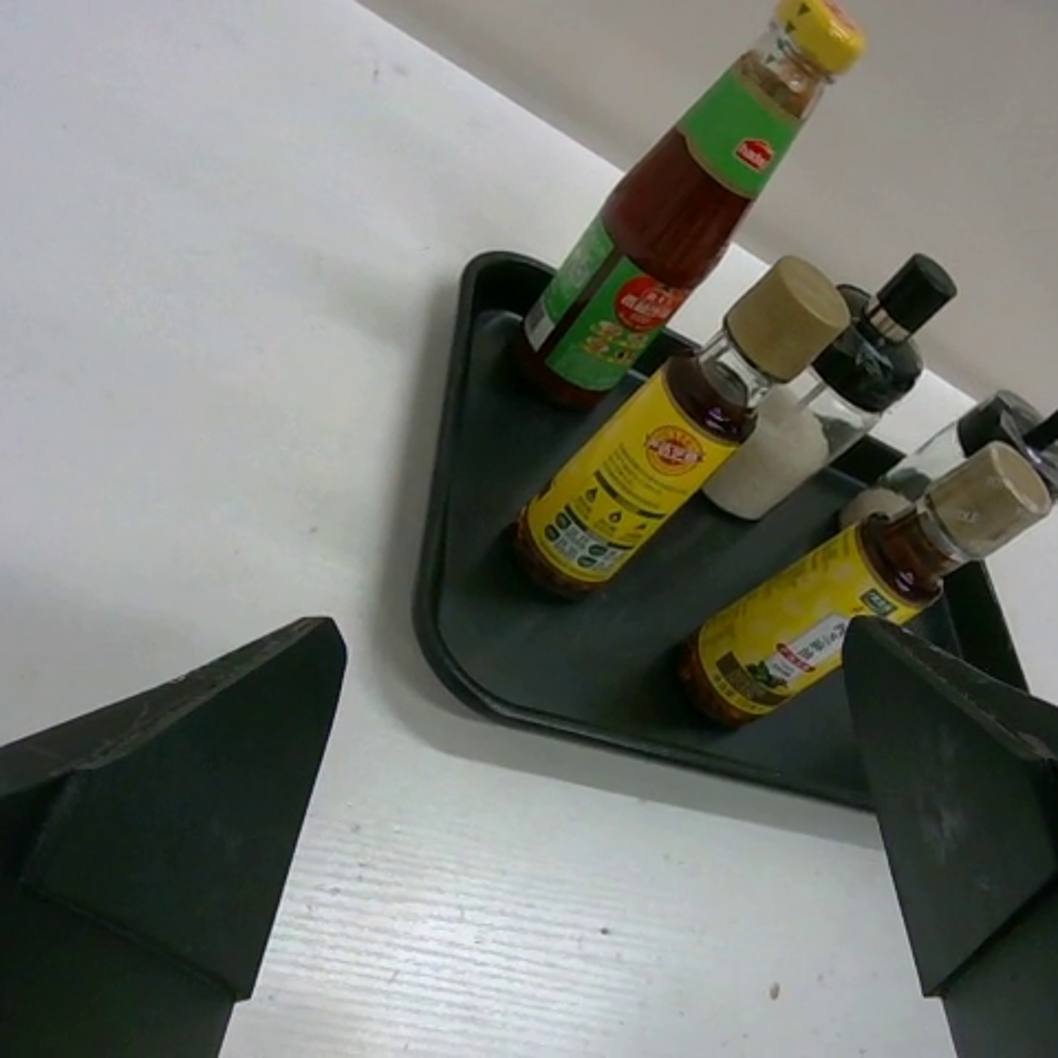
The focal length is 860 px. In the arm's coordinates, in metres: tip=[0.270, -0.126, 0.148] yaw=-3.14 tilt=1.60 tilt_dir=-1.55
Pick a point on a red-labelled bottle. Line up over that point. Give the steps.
Red-labelled bottle: at (668, 219)
Spot straight below the gripper: (314, 875)
Error right in the image ≈ 0.043 m
Error up in the image ≈ 0.224 m
Image right, in the arm's axes = (cos(yaw), sin(yaw)) = (cos(-3.14), sin(-3.14)) = (-1.000, -0.002)
Image up, in the arm's axes = (-sin(yaw), cos(yaw)) = (0.002, -1.000)
Move = error right × image right + error up × image up = 0.043 × (-1.000, -0.002) + 0.224 × (0.002, -1.000) = (-0.043, -0.224) m
Target = tip + move = (0.270, -0.126) + (-0.043, -0.224) = (0.227, -0.350) m
Distance to move = √((-0.043)² + (-0.224)²) = 0.228 m
Lined up to begin with (within 0.02 m)? 0.228 ≥ 0.02, so no
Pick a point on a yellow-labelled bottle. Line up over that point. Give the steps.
Yellow-labelled bottle: at (679, 428)
Spot straight below the gripper: (314, 875)
Error right in the image ≈ 0.052 m
Error up in the image ≈ 0.120 m
Image right, in the arm's axes = (cos(yaw), sin(yaw)) = (cos(-3.14), sin(-3.14)) = (-1.000, -0.002)
Image up, in the arm's axes = (-sin(yaw), cos(yaw)) = (0.002, -1.000)
Move = error right × image right + error up × image up = 0.052 × (-1.000, -0.002) + 0.120 × (0.002, -1.000) = (-0.052, -0.120) m
Target = tip + move = (0.270, -0.126) + (-0.052, -0.120) = (0.218, -0.246) m
Distance to move = √((-0.052)² + (-0.120)²) = 0.131 m
Lined up to begin with (within 0.02 m)? 0.131 ≥ 0.02, so no
